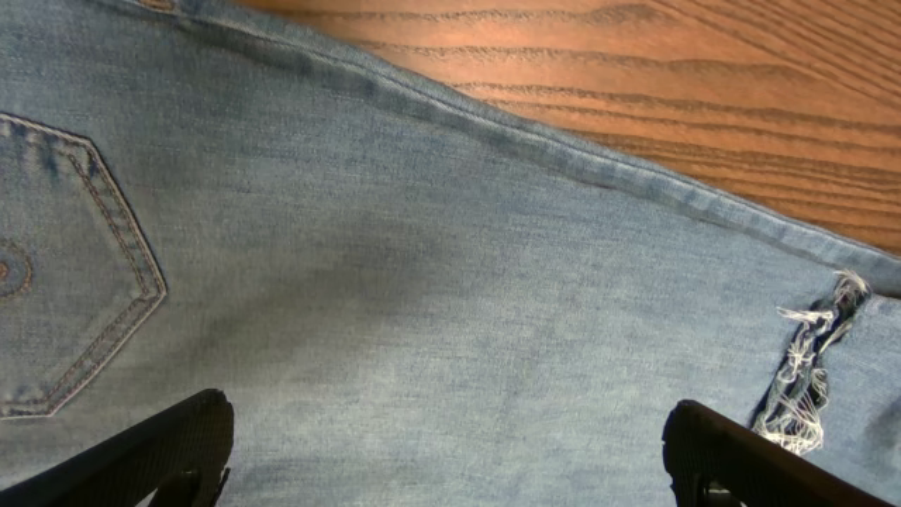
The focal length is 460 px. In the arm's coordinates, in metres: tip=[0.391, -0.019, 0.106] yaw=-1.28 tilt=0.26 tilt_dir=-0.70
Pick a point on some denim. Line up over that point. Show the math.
Denim: at (455, 290)
Where the gripper would land: (392, 252)
Offset right in the image ≈ 0.028 m
Offset up in the image ≈ -0.020 m
Image right, in the arm's axes = (cos(yaw), sin(yaw)) = (cos(-1.28), sin(-1.28)) = (0.287, -0.958)
Image up, in the arm's axes = (-sin(yaw), cos(yaw)) = (0.958, 0.287)
Move = offset right × image right + offset up × image up = 0.028 × (0.287, -0.958) + (-0.020) × (0.958, 0.287) = (-0.011, -0.033) m
New position = tip + move = (0.391, -0.019) + (-0.011, -0.033) = (0.380, -0.052) m
Distance to move = √((-0.011)² + (-0.033)²) = 0.035 m
Already lined up (within 0.02 m)? 0.035 ≥ 0.02, so no
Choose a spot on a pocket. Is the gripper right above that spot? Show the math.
Pocket: at (82, 289)
Where the gripper would land: (392, 252)
Offset right in the image ≈ -0.123 m
Offset up in the image ≈ -0.008 m
Image right, in the arm's axes = (cos(yaw), sin(yaw)) = (cos(-1.28), sin(-1.28)) = (0.287, -0.958)
Image up, in the arm's axes = (-sin(yaw), cos(yaw)) = (0.958, 0.287)
Move = offset right × image right + offset up × image up = -0.123 × (0.287, -0.958) + (-0.008) × (0.958, 0.287) = (-0.043, 0.116) m
New position = tip + move = (0.391, -0.019) + (-0.043, 0.116) = (0.348, 0.097) m
Distance to move = √((-0.043)² + 0.116²) = 0.124 m
Lined up (within 0.02 m)? 0.124 ≥ 0.02, so no
